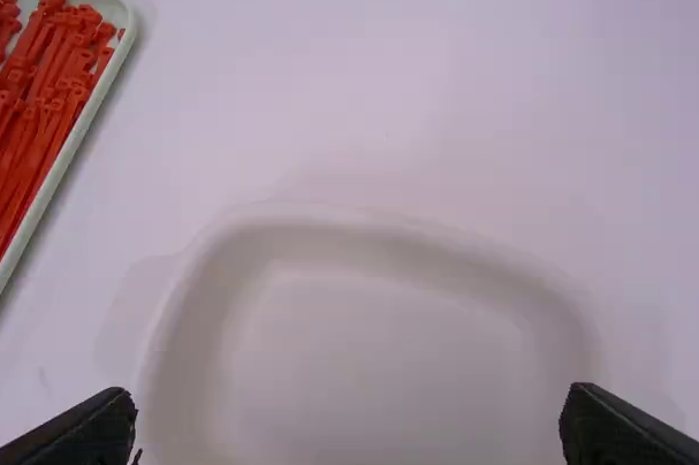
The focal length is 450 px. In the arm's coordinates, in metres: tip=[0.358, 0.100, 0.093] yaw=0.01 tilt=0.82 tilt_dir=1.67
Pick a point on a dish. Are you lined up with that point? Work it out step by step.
Dish: at (370, 357)
Spot straight below the gripper: (380, 415)
Offset right in the image ≈ -0.004 m
Offset up in the image ≈ 0.026 m
Image right, in the arm's axes = (cos(yaw), sin(yaw)) = (cos(0.01), sin(0.01)) = (1.000, 0.010)
Image up, in the arm's axes = (-sin(yaw), cos(yaw)) = (-0.010, 1.000)
Move = offset right × image right + offset up × image up = -0.004 × (1.000, 0.010) + 0.026 × (-0.010, 1.000) = (-0.004, 0.026) m
Goal = tip + move = (0.358, 0.100) + (-0.004, 0.026) = (0.354, 0.126) m
Length of the move = √((-0.004)² + 0.026²) = 0.026 m
Lined up (within 0.02 m)? 0.026 ≥ 0.02, so no
